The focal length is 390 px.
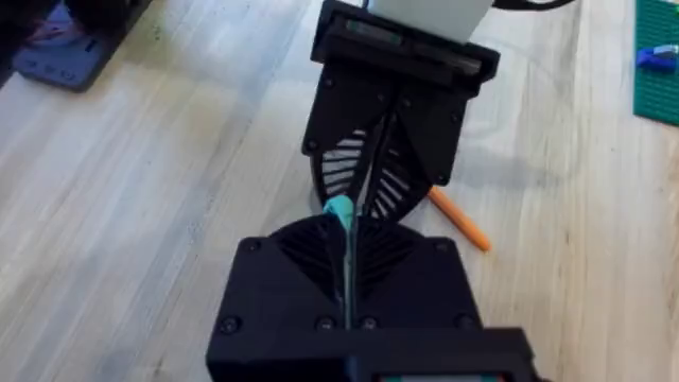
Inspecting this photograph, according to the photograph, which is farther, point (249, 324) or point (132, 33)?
point (132, 33)

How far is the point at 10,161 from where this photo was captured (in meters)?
0.322

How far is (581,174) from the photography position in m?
0.341

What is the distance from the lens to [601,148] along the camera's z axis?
13.90 inches

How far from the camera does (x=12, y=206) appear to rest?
1.010 ft

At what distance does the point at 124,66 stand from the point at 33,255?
0.181 m

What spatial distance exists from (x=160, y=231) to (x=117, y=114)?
0.397ft

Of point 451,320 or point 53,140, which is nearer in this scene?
point 451,320

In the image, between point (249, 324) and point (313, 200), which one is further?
point (313, 200)

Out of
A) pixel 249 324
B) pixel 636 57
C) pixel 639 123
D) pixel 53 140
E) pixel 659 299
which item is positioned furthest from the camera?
pixel 636 57

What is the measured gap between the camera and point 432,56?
20.5 centimetres

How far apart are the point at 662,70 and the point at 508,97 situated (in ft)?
0.528

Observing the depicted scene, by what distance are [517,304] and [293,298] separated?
0.231 metres

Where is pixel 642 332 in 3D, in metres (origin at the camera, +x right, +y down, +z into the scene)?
(0.224, 0.111, 0.292)

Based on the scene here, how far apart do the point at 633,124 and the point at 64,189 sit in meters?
0.506

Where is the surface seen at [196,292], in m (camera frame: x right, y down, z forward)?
(-0.110, 0.080, 0.289)

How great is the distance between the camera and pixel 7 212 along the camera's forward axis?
306mm

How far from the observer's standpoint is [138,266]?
0.965 ft

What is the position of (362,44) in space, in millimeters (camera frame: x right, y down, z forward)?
(9, -74, 203)

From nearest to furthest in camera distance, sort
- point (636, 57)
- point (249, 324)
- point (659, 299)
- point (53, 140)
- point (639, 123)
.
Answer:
point (249, 324)
point (659, 299)
point (53, 140)
point (639, 123)
point (636, 57)

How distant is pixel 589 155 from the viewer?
0.349 m

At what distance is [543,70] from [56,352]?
0.474 m

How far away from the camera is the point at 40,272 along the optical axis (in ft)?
0.952
